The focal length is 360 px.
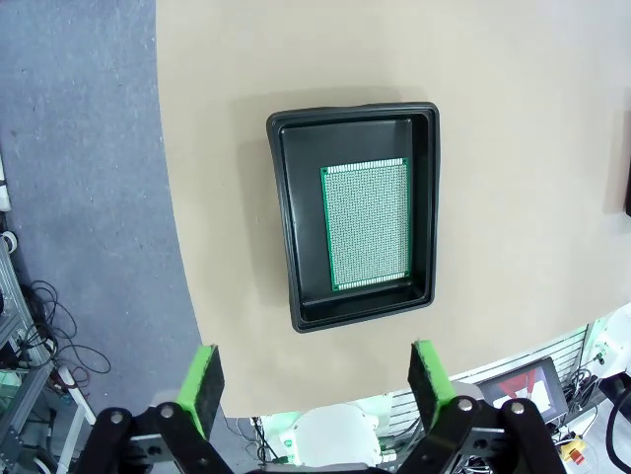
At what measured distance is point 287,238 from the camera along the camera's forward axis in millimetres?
279

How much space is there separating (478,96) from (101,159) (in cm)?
114.4

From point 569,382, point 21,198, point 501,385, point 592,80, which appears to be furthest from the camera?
point 21,198

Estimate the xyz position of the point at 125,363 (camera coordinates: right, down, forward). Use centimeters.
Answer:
(-82.3, 52.9, 132.5)

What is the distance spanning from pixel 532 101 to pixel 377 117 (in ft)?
0.63

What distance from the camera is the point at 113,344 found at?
127.9cm

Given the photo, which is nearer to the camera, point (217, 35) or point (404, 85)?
point (217, 35)

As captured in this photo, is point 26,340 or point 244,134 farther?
point 26,340

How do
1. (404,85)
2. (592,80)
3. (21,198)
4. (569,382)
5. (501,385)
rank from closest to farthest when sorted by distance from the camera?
(404,85)
(592,80)
(501,385)
(569,382)
(21,198)

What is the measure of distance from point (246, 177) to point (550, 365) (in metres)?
0.80

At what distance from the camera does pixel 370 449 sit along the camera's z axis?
516mm

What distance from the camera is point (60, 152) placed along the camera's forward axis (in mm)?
978

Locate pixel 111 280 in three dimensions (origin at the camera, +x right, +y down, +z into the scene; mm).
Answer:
(-766, 148, 1180)

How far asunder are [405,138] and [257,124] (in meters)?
0.13

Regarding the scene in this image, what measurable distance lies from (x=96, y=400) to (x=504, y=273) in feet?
5.91

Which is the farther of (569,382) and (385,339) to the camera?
(569,382)

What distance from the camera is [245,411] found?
384 mm

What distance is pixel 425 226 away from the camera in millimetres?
308

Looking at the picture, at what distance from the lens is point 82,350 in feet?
4.16

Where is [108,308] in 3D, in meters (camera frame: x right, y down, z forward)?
(-0.813, 0.263, 1.218)

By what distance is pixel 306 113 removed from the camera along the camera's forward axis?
0.25 meters

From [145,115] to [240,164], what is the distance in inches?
36.53

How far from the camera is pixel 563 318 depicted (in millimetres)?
445
